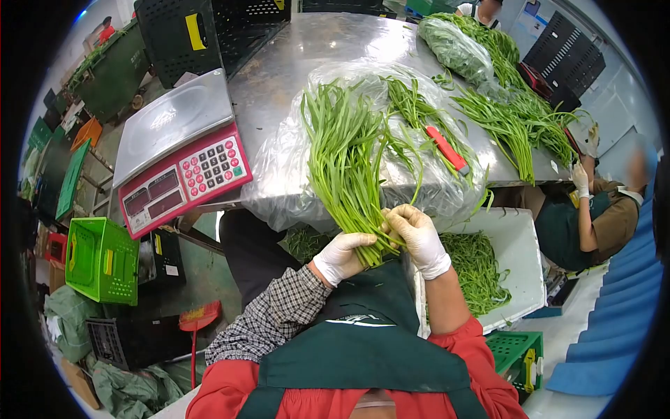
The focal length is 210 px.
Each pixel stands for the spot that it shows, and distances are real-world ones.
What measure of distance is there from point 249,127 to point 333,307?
0.411m

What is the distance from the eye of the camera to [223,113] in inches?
11.81

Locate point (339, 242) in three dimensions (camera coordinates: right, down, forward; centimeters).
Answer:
(-0.5, 4.7, 32.0)

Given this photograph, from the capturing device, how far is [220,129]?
30.9 cm

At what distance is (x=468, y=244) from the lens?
33.34 inches

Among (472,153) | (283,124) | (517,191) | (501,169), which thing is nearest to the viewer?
(283,124)

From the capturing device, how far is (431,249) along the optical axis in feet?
0.927

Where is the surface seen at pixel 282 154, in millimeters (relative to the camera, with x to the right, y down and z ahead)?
(-109, -102, 368)

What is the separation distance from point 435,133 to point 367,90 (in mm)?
191

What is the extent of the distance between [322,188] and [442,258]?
0.211 meters

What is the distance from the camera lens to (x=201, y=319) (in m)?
0.862

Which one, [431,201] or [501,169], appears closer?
[431,201]

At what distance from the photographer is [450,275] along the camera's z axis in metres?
0.282

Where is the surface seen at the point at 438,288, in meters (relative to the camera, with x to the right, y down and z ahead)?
(0.148, 0.119, 0.292)

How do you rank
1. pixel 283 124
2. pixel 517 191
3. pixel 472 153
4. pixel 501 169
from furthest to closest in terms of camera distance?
pixel 517 191, pixel 501 169, pixel 472 153, pixel 283 124

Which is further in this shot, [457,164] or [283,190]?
[457,164]

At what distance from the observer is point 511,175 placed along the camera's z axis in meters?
0.481

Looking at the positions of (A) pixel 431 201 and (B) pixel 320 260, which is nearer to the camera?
(B) pixel 320 260

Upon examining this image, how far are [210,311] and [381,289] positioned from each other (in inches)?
39.40

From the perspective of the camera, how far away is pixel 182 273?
1.001 m

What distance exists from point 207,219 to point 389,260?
3.809 ft

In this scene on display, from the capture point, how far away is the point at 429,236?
11.34 inches

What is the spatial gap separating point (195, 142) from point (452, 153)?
53.1cm
